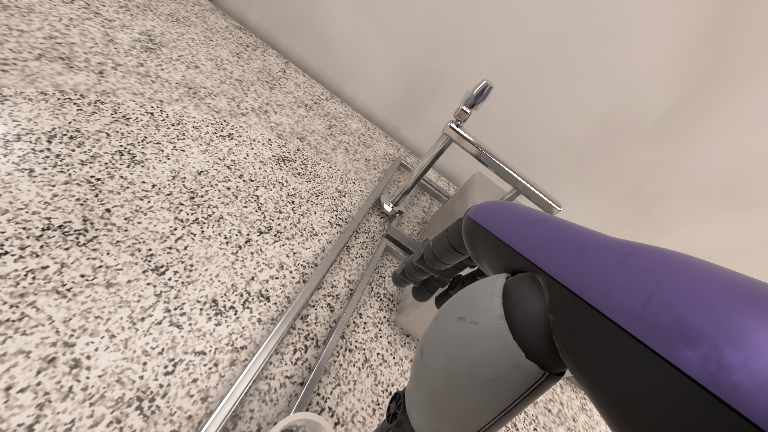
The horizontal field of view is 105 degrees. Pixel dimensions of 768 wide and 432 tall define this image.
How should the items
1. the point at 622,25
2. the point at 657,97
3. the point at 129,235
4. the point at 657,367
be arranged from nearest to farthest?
1. the point at 657,367
2. the point at 129,235
3. the point at 622,25
4. the point at 657,97

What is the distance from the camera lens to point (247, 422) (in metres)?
0.359

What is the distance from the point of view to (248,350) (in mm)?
405

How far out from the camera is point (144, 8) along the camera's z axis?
0.742 meters

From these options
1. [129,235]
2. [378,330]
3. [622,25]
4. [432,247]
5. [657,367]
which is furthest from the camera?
[622,25]

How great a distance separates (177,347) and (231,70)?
68.6cm

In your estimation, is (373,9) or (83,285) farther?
(373,9)

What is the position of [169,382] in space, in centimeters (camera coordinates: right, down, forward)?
(-25.0, 19.4, 34.6)

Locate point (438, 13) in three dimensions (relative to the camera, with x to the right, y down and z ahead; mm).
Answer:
(139, -518, 757)

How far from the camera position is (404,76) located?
86.9cm

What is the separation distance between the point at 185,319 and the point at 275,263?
14.7 cm

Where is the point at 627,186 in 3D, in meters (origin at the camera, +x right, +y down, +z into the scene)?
(0.690, -0.084, 0.839)

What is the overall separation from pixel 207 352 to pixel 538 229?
0.422 m

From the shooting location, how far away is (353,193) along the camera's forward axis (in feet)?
2.345

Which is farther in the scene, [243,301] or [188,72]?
[188,72]

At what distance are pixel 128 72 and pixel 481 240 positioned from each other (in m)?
0.770

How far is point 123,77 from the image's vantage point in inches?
22.82

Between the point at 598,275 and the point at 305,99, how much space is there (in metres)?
0.896

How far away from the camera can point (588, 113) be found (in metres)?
0.772

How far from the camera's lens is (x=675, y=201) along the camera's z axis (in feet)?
2.692

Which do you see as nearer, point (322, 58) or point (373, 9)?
point (373, 9)

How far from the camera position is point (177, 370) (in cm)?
35.6

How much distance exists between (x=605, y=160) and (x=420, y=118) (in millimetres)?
532
